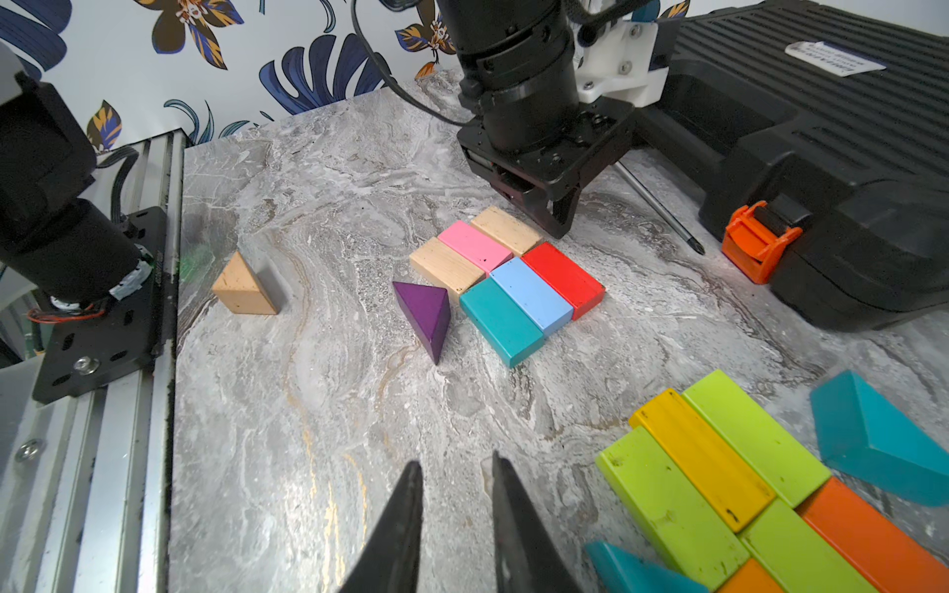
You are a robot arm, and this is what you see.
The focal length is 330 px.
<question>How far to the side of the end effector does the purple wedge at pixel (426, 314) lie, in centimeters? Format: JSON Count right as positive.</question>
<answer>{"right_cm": -2.4}</answer>
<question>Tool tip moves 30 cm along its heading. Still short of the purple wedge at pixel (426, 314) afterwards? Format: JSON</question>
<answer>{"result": false}</answer>
